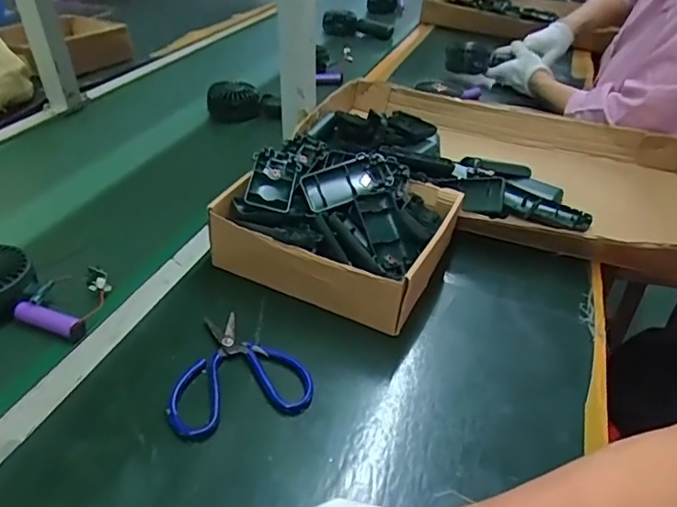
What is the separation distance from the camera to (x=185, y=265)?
1.835ft

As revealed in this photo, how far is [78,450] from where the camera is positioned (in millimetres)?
391

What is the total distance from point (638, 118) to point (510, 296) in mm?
424

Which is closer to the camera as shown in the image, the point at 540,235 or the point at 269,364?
the point at 269,364

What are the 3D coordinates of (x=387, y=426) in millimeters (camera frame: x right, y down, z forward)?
(38, 135, 424)

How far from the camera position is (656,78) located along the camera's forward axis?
30.61 inches

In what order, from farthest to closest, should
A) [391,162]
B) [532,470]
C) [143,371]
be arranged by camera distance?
[391,162]
[143,371]
[532,470]

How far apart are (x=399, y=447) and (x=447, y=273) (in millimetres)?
224

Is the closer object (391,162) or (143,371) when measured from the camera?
(143,371)

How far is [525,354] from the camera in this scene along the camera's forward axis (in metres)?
0.494

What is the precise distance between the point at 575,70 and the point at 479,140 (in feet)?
1.646

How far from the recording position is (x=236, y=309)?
0.510 m

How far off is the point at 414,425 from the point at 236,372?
151mm

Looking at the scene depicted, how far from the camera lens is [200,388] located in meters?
0.436

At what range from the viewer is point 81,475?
37.7 centimetres

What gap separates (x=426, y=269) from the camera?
57.6cm

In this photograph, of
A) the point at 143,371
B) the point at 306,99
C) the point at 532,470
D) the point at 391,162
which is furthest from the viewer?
the point at 306,99

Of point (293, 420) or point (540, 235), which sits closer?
point (293, 420)

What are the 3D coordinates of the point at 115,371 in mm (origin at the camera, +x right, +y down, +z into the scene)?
(-182, 97, 444)

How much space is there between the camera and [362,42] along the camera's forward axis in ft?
4.559

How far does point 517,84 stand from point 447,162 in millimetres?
458

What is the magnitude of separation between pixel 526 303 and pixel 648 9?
679 millimetres

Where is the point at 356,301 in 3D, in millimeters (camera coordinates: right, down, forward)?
(16, 44, 490)
